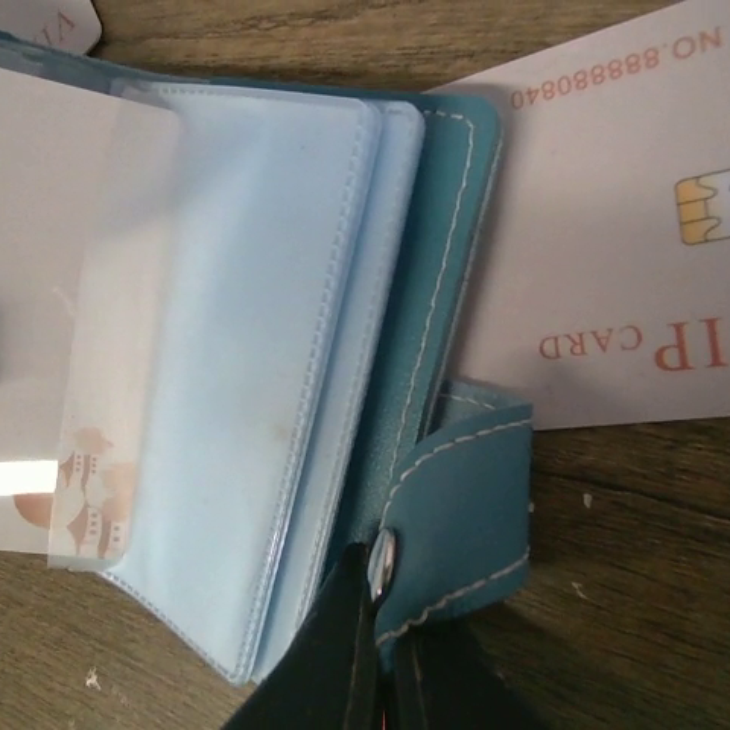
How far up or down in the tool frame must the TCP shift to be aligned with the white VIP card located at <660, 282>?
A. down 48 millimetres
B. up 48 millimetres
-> B
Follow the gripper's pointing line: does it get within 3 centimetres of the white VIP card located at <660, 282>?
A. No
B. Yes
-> A
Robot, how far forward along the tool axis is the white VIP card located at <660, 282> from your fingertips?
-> 5 millimetres.
